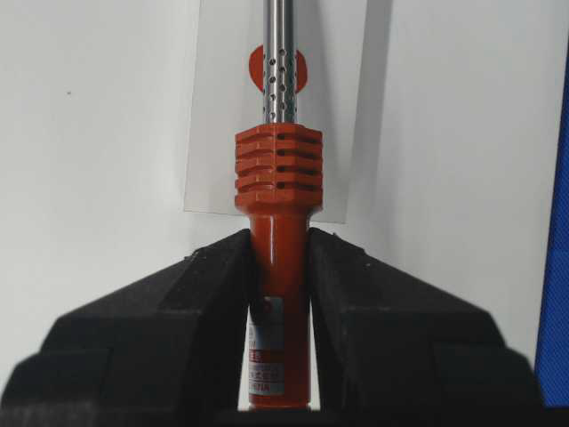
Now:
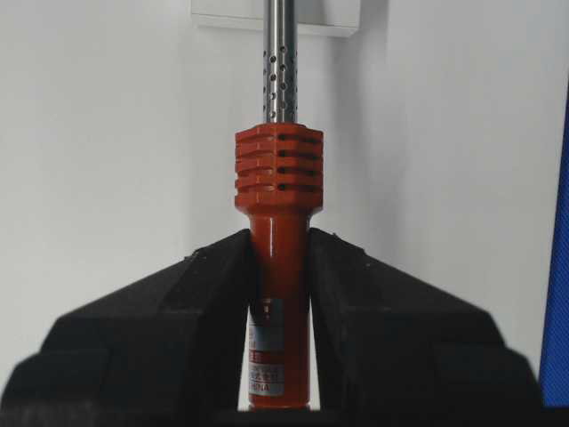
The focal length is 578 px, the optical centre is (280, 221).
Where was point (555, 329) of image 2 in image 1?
out of view
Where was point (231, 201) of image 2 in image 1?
hidden
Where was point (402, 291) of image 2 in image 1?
on the gripper
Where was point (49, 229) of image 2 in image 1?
hidden
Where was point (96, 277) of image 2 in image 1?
out of view
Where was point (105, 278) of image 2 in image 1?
out of view
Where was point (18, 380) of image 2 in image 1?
on the gripper
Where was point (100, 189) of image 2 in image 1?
hidden
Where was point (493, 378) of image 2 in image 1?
on the gripper
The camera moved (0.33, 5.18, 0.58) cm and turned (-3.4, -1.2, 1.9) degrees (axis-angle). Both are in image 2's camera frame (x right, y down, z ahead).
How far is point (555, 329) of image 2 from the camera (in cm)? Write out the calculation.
Match in image 1: out of view, so can't triangulate
Depth ≈ 23.8 cm
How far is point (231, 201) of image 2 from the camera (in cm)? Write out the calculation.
Match in image 1: hidden, so can't triangulate
Depth ≈ 21.9 cm
